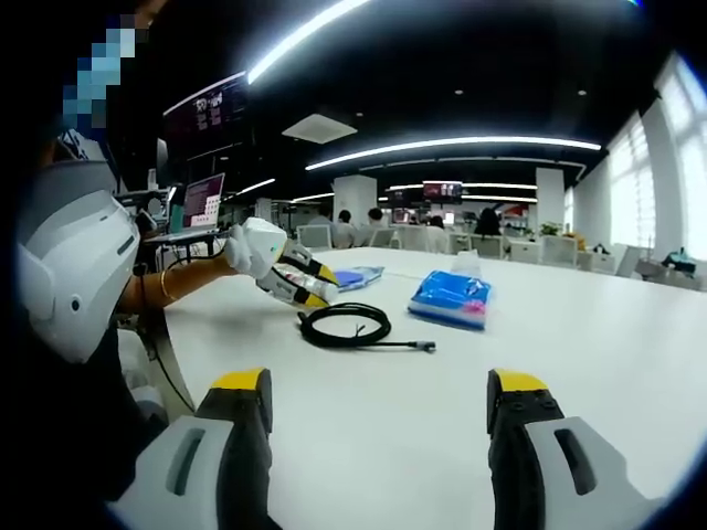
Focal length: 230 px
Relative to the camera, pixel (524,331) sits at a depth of thirty-one centimetres.
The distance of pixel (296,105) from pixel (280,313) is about three hundred fifty centimetres.
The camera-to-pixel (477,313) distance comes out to thirty-four centimetres.
